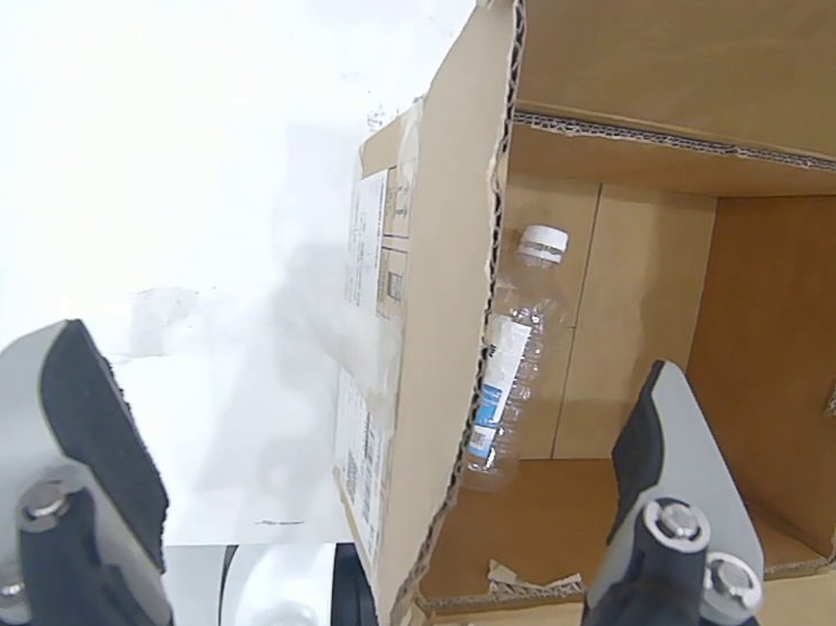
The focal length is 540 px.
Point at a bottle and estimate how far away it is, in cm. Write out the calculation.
Pixel: (528, 308)
Endpoints: (495, 488), (542, 225)
Apparent size = sqrt((542 - 495)^2 + (488 - 225)^2) = 267 px
True size: about 18.0 cm
Distance = focal length * true size / apparent size = 540 * 18.0 / 267 = 36.4 cm
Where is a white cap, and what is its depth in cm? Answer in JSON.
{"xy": [544, 241], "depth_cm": 35.3}
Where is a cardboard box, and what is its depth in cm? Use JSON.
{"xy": [740, 71], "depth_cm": 18.0}
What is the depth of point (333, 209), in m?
0.37
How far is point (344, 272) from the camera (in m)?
0.38
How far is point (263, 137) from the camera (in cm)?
34.7
